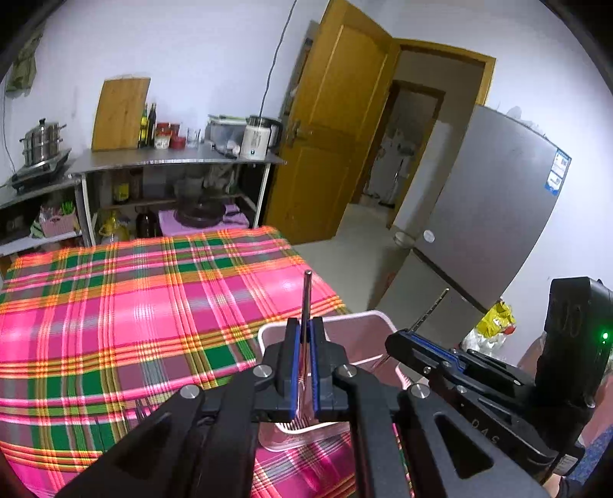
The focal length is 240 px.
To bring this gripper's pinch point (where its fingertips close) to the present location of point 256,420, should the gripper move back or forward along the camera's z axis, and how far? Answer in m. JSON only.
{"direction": "back", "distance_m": 0.070}

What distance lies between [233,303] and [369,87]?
175.6 centimetres

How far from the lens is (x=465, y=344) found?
943 mm

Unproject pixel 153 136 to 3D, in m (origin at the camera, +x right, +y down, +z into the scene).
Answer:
(-0.870, -0.741, 1.024)

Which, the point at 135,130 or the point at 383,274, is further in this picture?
the point at 383,274

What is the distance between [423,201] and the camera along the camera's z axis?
8.233 ft

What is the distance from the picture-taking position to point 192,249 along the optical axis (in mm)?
470

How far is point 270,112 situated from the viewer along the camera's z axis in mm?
1429

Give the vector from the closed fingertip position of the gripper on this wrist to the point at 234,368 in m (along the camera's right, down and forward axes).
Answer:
(-0.093, 0.110, 0.162)

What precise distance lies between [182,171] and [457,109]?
2.758 metres

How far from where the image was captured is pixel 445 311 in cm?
92.7

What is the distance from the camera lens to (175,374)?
253 millimetres

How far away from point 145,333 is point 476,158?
1.156m

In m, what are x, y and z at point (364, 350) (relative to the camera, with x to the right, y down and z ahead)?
(0.076, 0.107, 0.269)

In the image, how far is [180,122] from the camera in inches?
43.86

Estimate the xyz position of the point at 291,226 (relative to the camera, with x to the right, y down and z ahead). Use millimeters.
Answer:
(-86, -279, 1767)

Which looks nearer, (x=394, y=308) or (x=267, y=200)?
(x=394, y=308)

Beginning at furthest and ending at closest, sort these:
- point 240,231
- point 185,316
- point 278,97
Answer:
point 278,97, point 240,231, point 185,316

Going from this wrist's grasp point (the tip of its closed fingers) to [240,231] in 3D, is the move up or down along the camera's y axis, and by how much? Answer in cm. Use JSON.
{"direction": "up", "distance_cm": 11.5}

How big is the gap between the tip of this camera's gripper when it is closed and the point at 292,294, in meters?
0.315

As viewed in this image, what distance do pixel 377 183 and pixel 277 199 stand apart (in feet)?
8.202

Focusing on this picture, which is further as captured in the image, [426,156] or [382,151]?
[382,151]

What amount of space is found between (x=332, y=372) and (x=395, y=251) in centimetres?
259.3

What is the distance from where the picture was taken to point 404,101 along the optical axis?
252.0cm

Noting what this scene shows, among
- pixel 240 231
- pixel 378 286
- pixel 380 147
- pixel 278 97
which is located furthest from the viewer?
pixel 380 147

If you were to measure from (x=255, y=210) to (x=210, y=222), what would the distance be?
313mm

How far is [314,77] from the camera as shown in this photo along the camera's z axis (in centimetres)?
108.4
